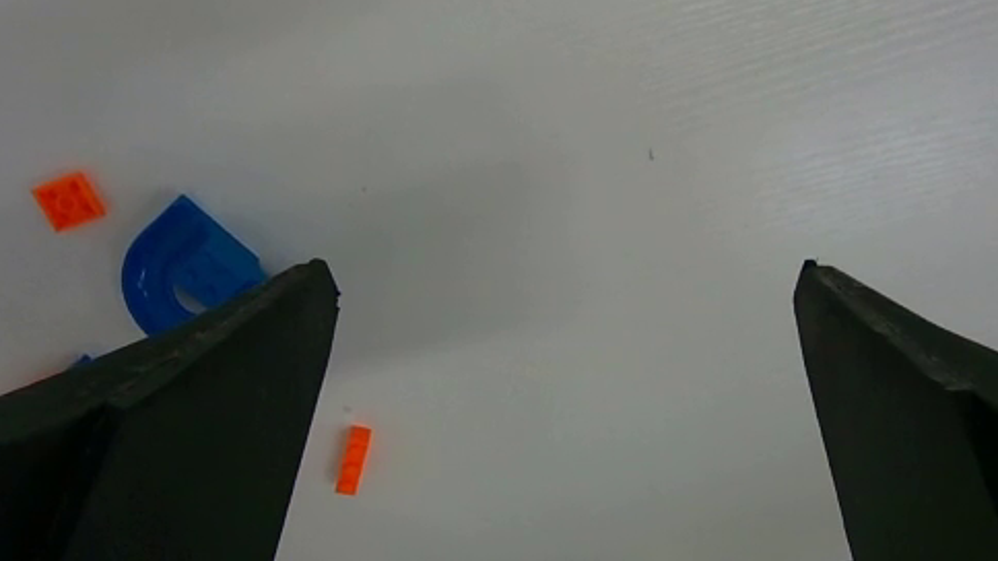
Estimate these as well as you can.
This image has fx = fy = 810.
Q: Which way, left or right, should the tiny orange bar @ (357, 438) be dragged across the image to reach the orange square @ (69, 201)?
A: left
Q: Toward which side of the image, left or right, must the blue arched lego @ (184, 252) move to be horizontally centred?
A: right
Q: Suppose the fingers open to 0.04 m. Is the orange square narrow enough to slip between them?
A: Yes
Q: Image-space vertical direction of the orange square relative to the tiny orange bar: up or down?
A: up
